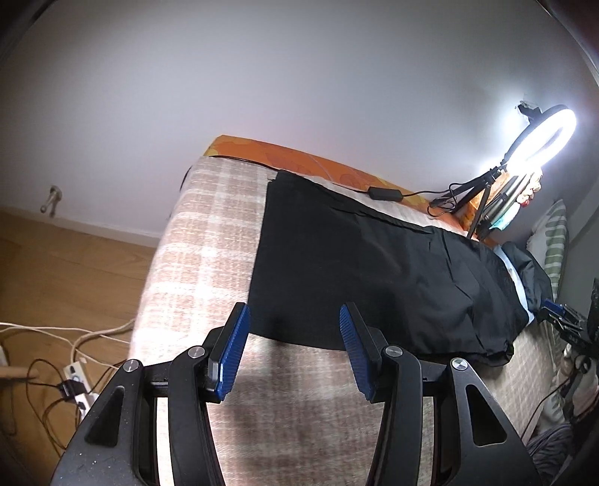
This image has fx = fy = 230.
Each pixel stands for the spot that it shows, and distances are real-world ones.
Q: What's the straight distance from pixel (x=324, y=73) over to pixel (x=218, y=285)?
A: approximately 12.4 in
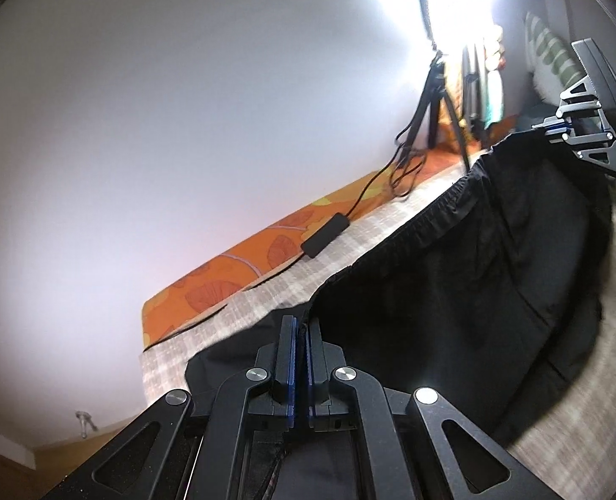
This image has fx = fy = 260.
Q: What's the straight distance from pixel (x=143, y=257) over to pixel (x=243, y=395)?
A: approximately 11.8 in
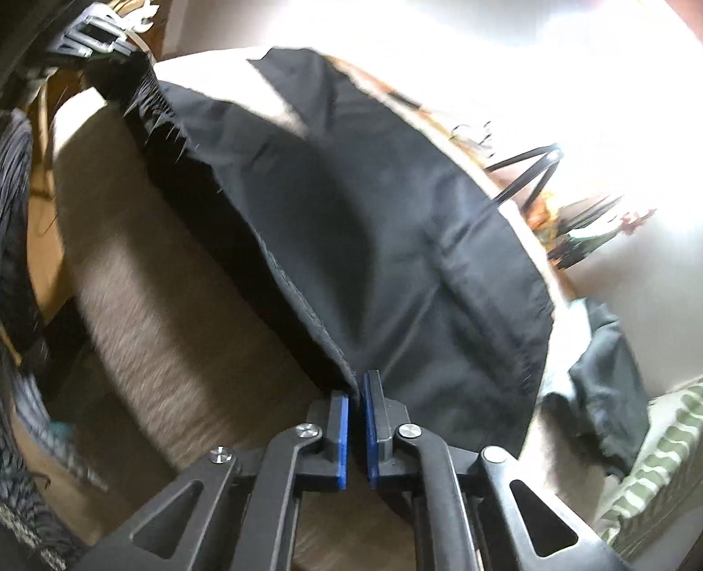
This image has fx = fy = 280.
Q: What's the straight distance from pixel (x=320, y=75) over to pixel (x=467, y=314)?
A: approximately 17.2 in
